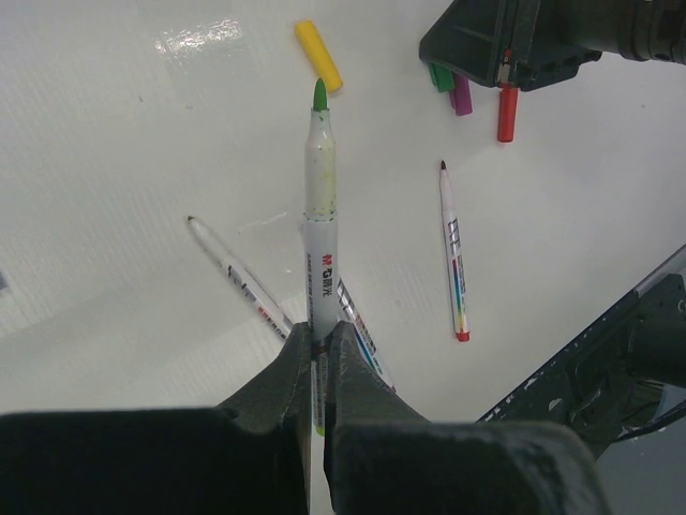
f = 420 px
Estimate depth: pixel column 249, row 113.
23.7 cm

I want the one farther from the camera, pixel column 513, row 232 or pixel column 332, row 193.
pixel column 513, row 232

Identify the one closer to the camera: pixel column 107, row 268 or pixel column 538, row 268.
pixel column 107, row 268

